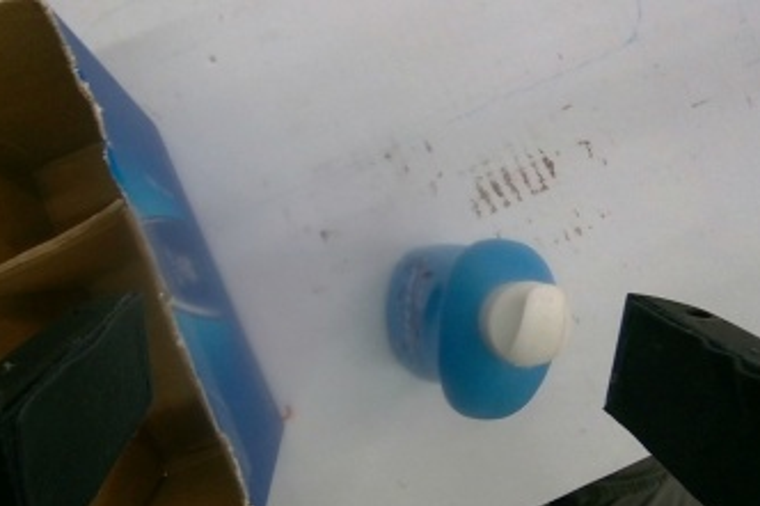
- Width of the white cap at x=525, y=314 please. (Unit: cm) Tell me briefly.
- I'd estimate 3.1 cm.
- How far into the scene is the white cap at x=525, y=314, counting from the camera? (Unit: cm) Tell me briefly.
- It's roughly 18.2 cm from the lens.
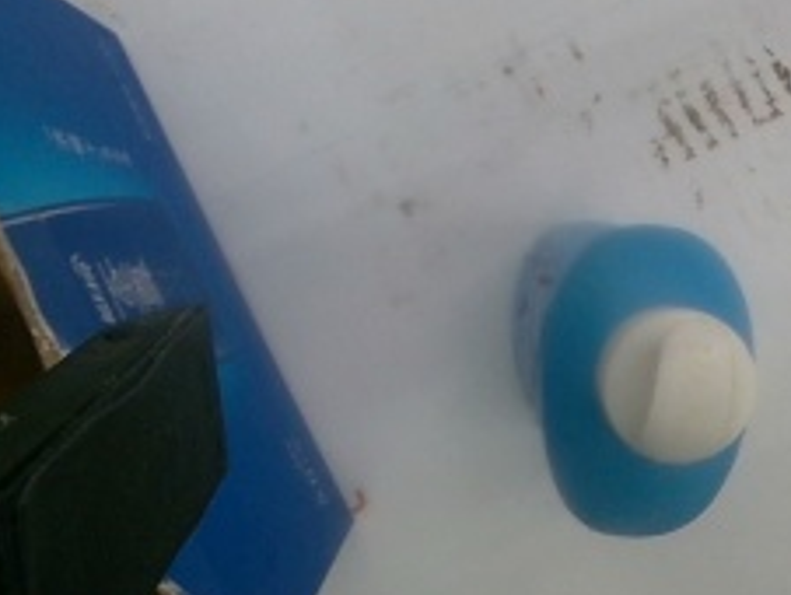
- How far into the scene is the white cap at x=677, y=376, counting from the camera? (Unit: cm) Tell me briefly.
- It's roughly 15.2 cm from the lens.
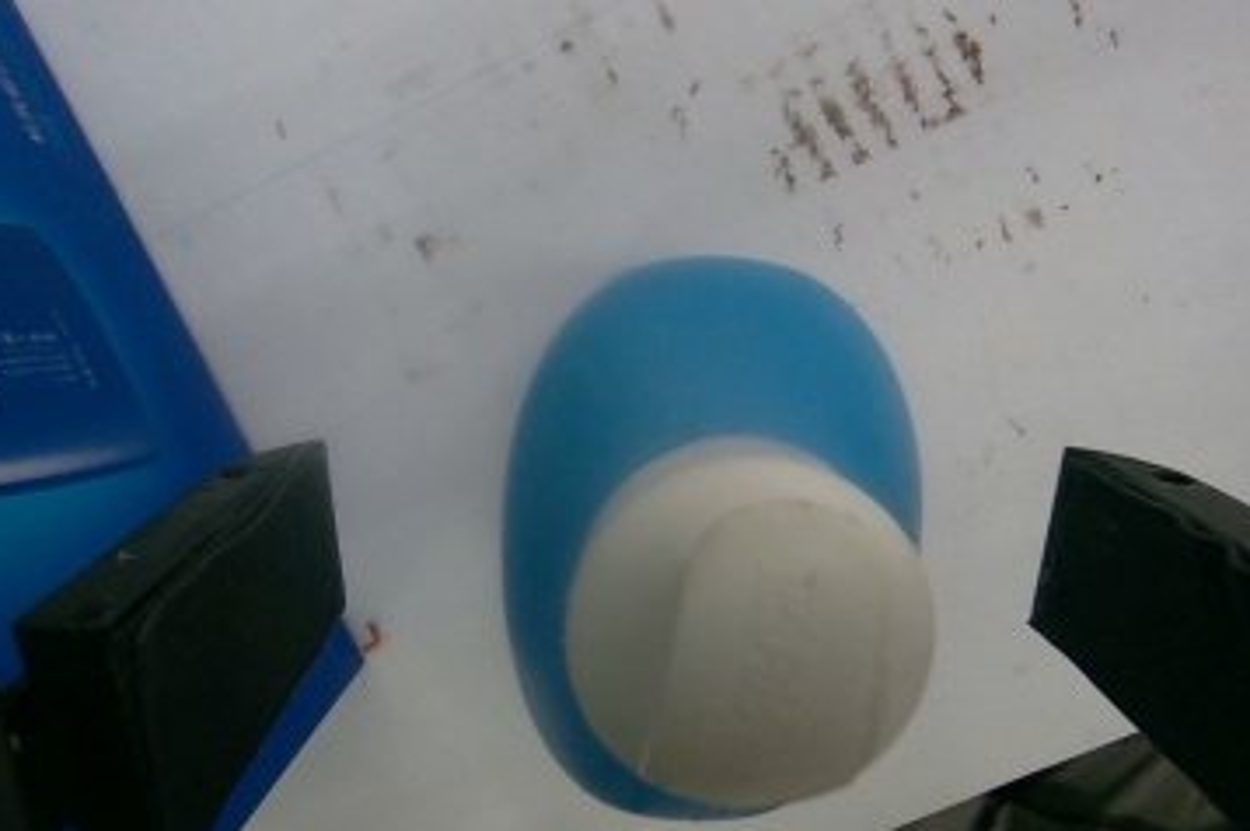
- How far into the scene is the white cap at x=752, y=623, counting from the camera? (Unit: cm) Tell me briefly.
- It's roughly 5.8 cm from the lens.
